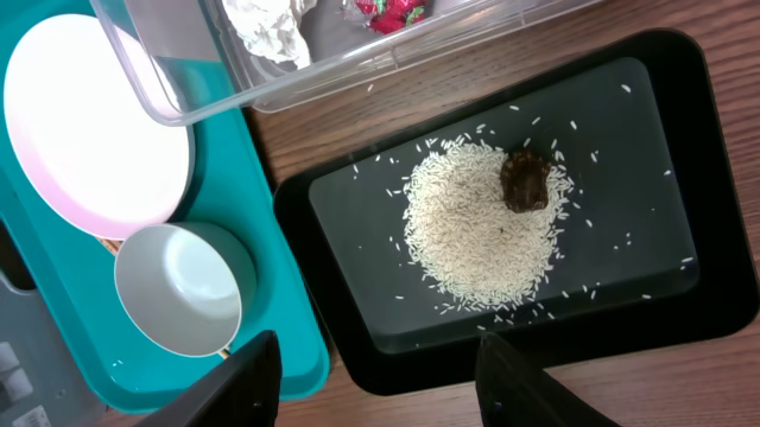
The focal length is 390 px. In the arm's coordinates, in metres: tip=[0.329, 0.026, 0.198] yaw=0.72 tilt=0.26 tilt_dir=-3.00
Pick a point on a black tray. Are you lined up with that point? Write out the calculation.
Black tray: at (407, 345)
Going straight down, the gripper lands at: (438, 184)
Offset right in the picture ≈ -0.019 m
Offset up in the picture ≈ -0.144 m
Picture right, in the arm's axes = (cos(yaw), sin(yaw)) = (cos(0.72), sin(0.72)) = (0.752, 0.659)
Picture up, in the arm's axes = (-sin(yaw), cos(yaw)) = (-0.659, 0.752)
Move = offset right · picture right + offset up · picture up = -0.019 · (0.752, 0.659) + (-0.144) · (-0.659, 0.752) = (0.081, -0.121) m
Target = tip + move = (0.329, 0.026) + (0.081, -0.121) = (0.410, -0.095) m
Distance to move = √(0.081² + (-0.121)²) = 0.146 m
Lined up (within 0.02 m)? 0.146 ≥ 0.02, so no
